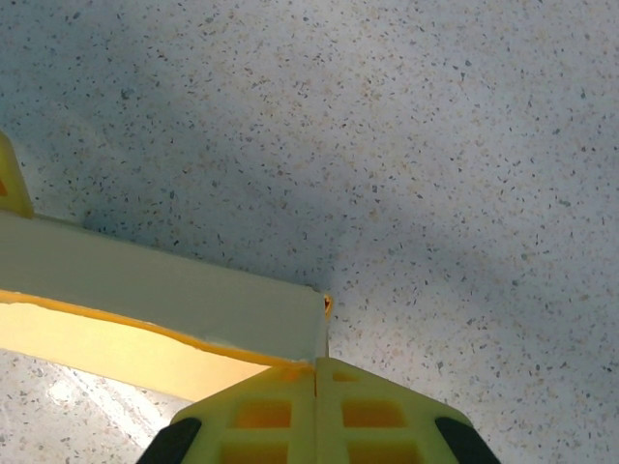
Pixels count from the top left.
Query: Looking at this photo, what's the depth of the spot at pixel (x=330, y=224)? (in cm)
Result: 23.1 cm or so.
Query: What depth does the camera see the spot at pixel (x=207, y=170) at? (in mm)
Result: Maybe 233 mm.
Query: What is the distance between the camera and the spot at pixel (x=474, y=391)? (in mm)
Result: It's roughly 221 mm from the lens.
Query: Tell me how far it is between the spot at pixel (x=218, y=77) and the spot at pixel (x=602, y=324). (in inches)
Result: It comes to 11.1 in.
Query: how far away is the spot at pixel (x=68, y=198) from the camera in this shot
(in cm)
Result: Its depth is about 22.8 cm.
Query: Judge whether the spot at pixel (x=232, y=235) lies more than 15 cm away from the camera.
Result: Yes.
